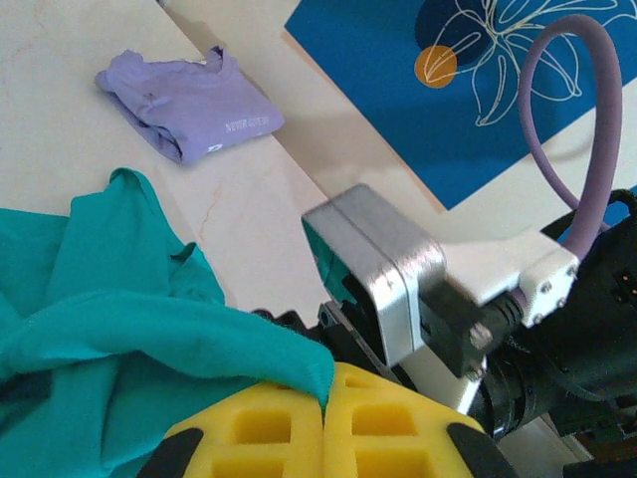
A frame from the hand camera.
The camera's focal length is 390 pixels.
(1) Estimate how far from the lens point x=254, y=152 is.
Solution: 625 mm.
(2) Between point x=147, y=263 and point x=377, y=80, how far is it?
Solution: 453 mm.
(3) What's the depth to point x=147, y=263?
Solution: 373 mm.
